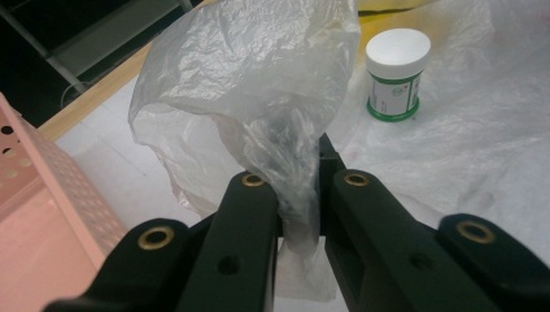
### What's the camera's distance to the point at 82,29?
131.7 cm

### Which is nearer to us in this shot, the point at 16,190 or the point at 35,96?
the point at 16,190

### Report the depth value at the point at 470,107.
20.7 cm

